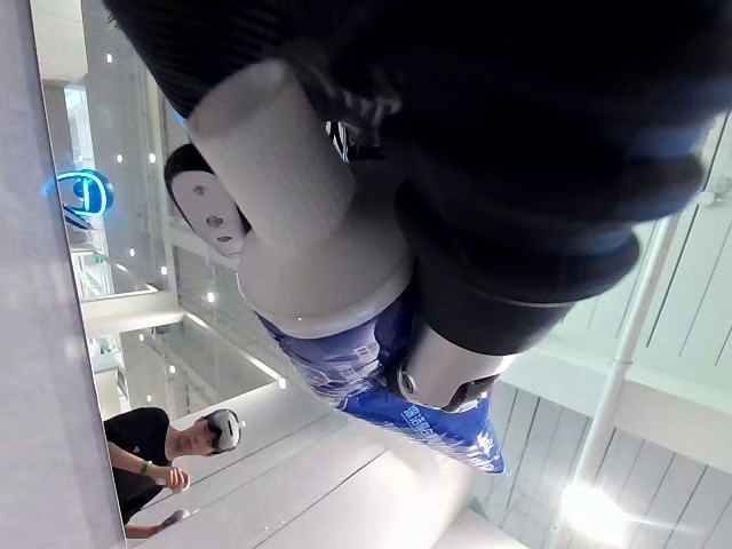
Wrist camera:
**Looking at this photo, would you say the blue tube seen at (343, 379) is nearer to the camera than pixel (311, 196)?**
No.

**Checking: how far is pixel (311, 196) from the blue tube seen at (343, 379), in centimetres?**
~5.6 cm.

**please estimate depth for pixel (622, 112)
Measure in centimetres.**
~4.4 cm.

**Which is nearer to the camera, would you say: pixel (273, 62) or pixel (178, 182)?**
Pixel (273, 62).

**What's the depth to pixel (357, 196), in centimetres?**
~7.6 cm.

